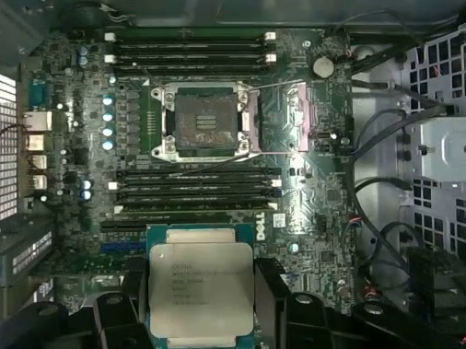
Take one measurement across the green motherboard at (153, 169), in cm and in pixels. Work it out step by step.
True size ≈ 29.3 cm
Edges: (29, 169), (342, 169)
Apparent size = 342 − 29 = 313 px
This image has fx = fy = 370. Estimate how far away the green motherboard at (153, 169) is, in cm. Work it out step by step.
Depth = focal length × true size / apparent size = 370 × 29.3 / 313 = 34.6 cm
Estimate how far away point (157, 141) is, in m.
0.346
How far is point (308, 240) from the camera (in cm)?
34.8
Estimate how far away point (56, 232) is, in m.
0.340
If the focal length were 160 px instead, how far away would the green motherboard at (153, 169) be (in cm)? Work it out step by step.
Depth = focal length × true size / apparent size = 160 × 29.3 / 313 = 15.0 cm
